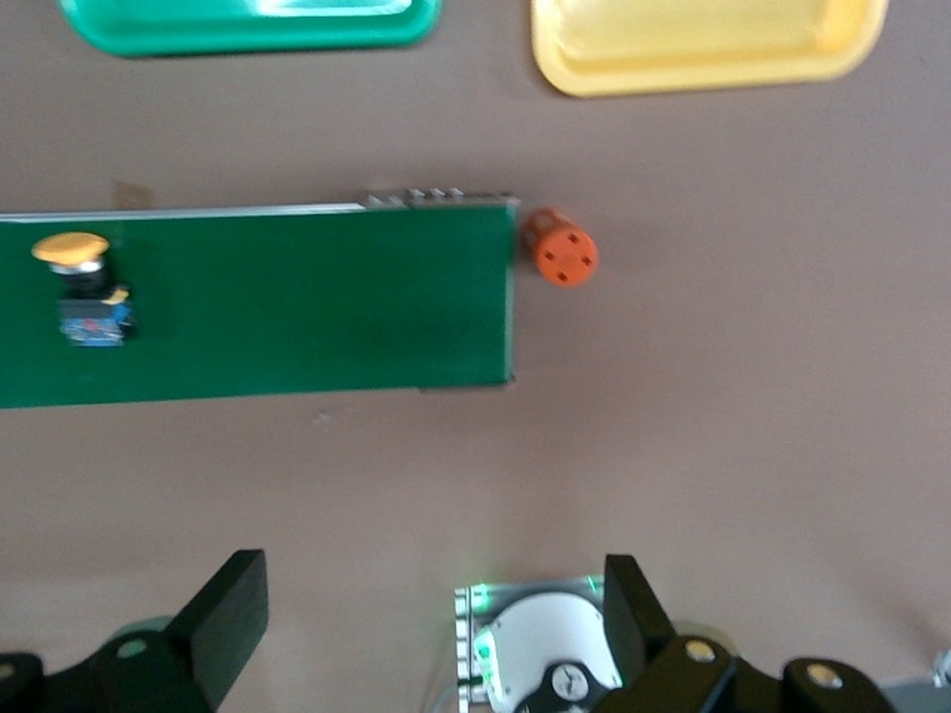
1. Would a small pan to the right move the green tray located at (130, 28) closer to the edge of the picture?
yes
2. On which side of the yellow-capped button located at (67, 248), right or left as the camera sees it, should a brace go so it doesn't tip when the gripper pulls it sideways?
right
